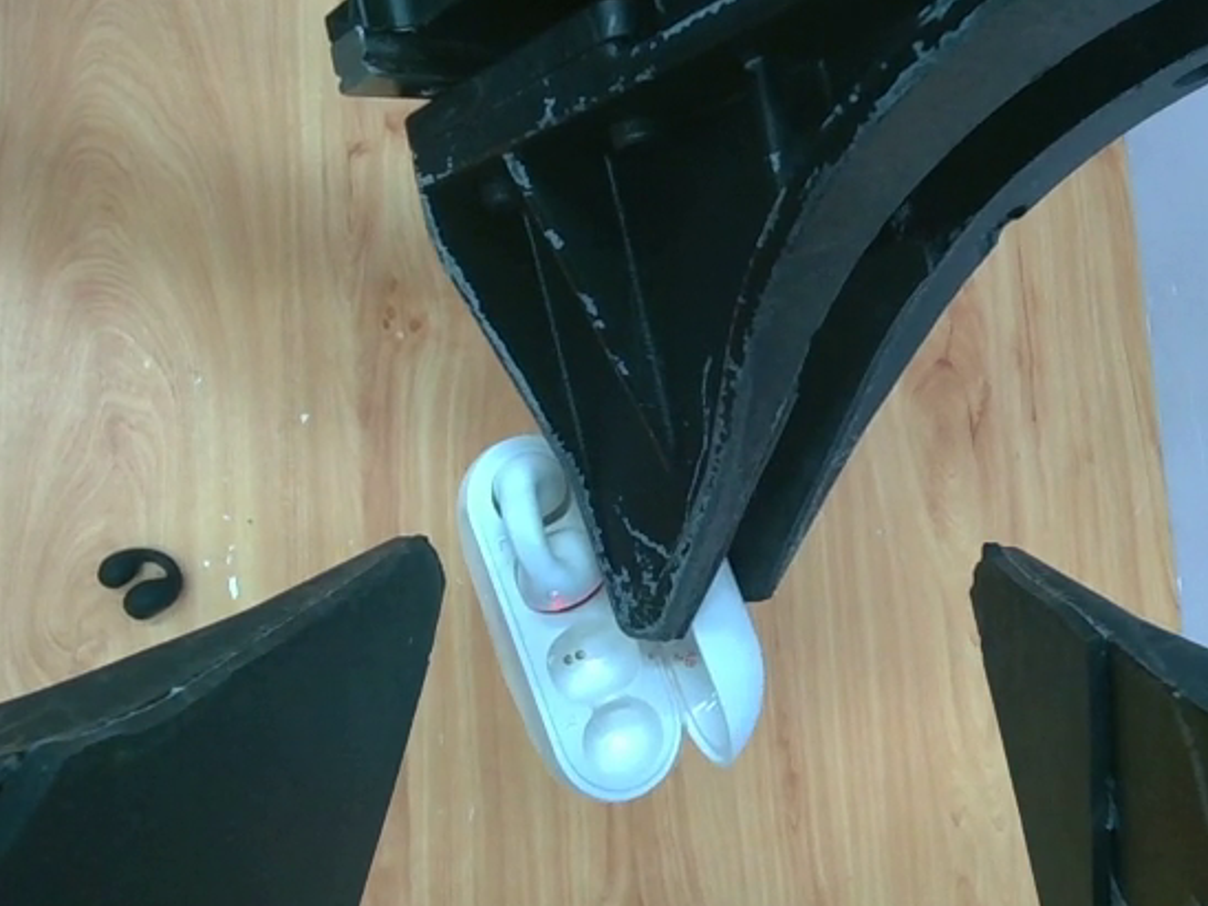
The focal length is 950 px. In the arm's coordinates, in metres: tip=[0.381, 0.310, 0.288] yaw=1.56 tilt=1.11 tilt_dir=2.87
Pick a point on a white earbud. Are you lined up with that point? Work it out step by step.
White earbud: pixel (556, 556)
Going straight down, the gripper lands at: (706, 567)
Offset right in the picture ≈ -0.018 m
Offset up in the picture ≈ 0.003 m
Picture right, in the arm's axes = (cos(yaw), sin(yaw)) = (cos(1.56), sin(1.56)) = (0.011, 1.000)
Picture up, in the arm's axes = (-sin(yaw), cos(yaw)) = (-1.000, 0.011)
Move = offset right × picture right + offset up × picture up = -0.018 × (0.011, 1.000) + 0.003 × (-1.000, 0.011) = (-0.003, -0.018) m
Target = tip + move = (0.381, 0.310) + (-0.003, -0.018) = (0.378, 0.292) m
Distance to move = √((-0.003)² + (-0.018)²) = 0.018 m
Lined up (within 0.02 m)? 0.018 < 0.02, so yes
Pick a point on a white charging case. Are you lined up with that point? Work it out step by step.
White charging case: pixel (613, 691)
Going straight down, the gripper lands at: (706, 567)
Offset right in the picture ≈ -0.007 m
Offset up in the picture ≈ -0.020 m
Picture right, in the arm's axes = (cos(yaw), sin(yaw)) = (cos(1.56), sin(1.56)) = (0.011, 1.000)
Picture up, in the arm's axes = (-sin(yaw), cos(yaw)) = (-1.000, 0.011)
Move = offset right × picture right + offset up × picture up = -0.007 × (0.011, 1.000) + (-0.020) × (-1.000, 0.011) = (0.020, -0.007) m
Target = tip + move = (0.381, 0.310) + (0.020, -0.007) = (0.401, 0.303) m
Distance to move = √(0.020² + (-0.007)²) = 0.021 m
Lined up (within 0.02 m)? 0.021 ≥ 0.02, so no
